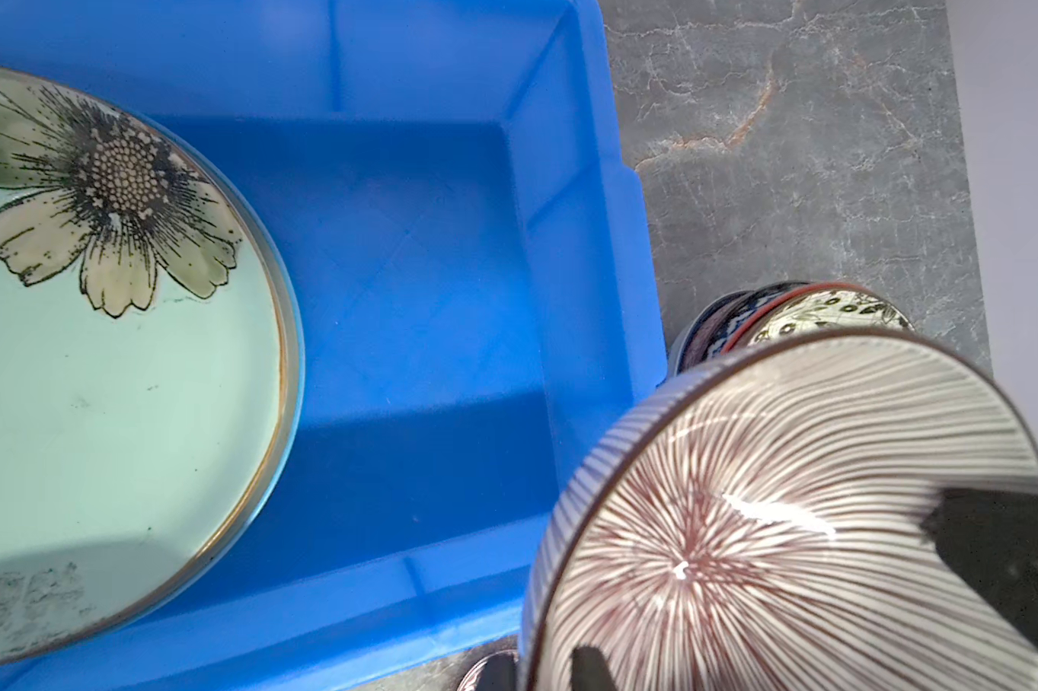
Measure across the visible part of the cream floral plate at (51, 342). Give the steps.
Physical size ≈ 19.4 cm
Opposite edges: (48, 82), (48, 649)
Apparent size = 649 − 82 = 567 px
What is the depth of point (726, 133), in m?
0.37
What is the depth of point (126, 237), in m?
0.21
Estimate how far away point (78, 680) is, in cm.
18.4
